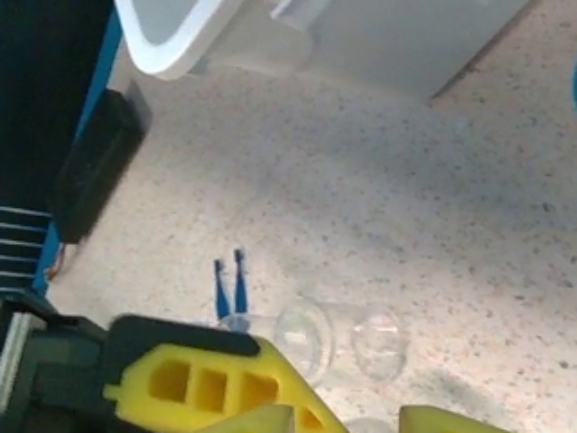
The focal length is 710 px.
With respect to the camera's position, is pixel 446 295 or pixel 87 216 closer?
pixel 446 295

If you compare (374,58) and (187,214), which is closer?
(374,58)

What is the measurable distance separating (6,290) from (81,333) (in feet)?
2.161

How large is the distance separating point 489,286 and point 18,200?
58.6 cm

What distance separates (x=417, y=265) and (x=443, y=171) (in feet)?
0.177

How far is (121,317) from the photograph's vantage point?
0.188 meters

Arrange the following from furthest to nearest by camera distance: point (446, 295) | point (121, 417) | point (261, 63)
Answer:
point (446, 295), point (261, 63), point (121, 417)

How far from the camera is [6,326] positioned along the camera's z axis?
192 millimetres

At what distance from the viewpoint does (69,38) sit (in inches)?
29.99

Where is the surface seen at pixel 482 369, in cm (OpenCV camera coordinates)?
(9.7, 7.6, 34.9)

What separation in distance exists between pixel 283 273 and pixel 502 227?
0.560 ft

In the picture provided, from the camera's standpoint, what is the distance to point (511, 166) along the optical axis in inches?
13.89

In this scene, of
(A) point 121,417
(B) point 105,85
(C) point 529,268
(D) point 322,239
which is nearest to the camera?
(A) point 121,417

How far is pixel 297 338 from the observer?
453 millimetres

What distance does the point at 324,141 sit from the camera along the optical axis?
1.523ft

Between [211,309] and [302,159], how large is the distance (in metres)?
0.139

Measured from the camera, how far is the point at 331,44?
0.318 metres

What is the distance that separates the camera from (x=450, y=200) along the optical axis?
379 mm

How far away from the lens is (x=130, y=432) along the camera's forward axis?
19.8 cm

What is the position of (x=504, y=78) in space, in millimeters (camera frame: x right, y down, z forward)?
(114, -73, 363)

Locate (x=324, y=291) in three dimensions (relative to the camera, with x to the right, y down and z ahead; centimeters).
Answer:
(2.3, 4.7, 44.4)

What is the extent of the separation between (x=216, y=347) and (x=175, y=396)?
1.7 cm

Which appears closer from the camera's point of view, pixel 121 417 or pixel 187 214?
pixel 121 417
